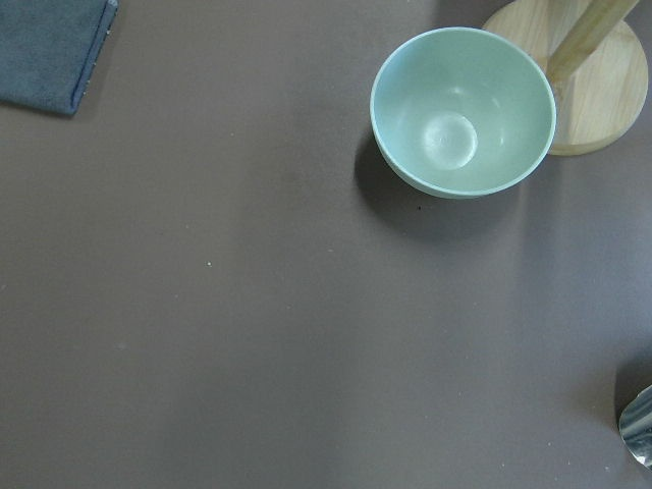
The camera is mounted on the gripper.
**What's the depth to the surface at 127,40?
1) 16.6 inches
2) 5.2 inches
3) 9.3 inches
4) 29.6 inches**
1

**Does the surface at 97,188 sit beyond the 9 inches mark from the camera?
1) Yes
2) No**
1

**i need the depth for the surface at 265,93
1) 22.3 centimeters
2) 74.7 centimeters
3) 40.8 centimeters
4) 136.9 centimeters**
3

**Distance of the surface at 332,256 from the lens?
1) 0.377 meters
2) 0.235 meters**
1

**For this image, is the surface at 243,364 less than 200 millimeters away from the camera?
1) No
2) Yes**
1

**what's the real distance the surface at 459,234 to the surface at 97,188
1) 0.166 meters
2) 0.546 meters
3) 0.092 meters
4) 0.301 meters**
4

